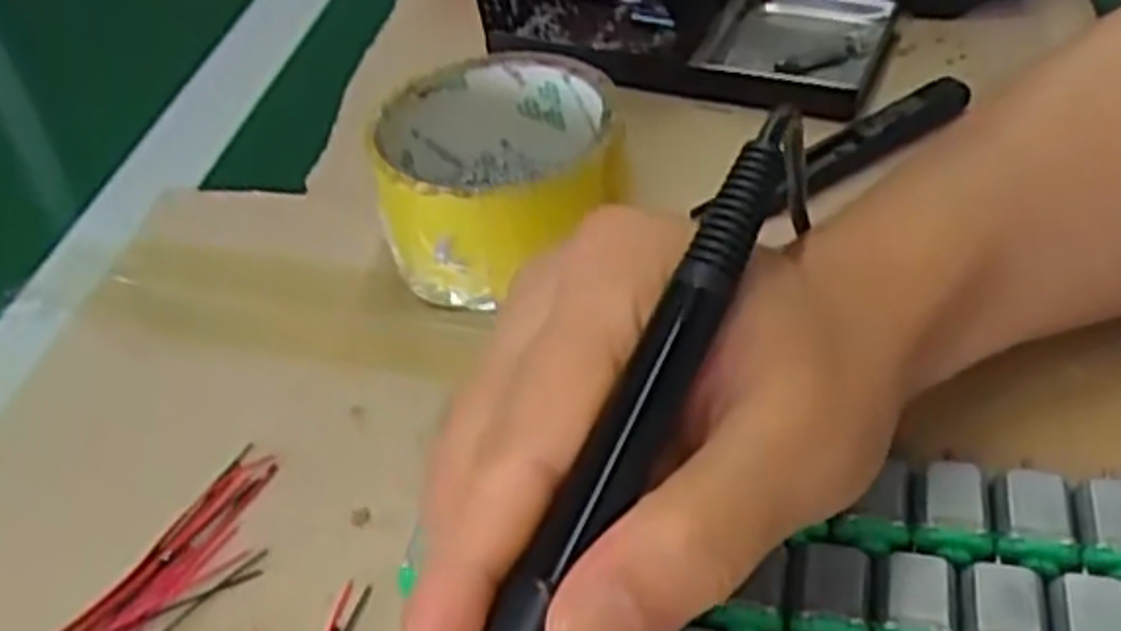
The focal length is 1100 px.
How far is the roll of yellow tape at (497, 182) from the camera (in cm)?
37.5
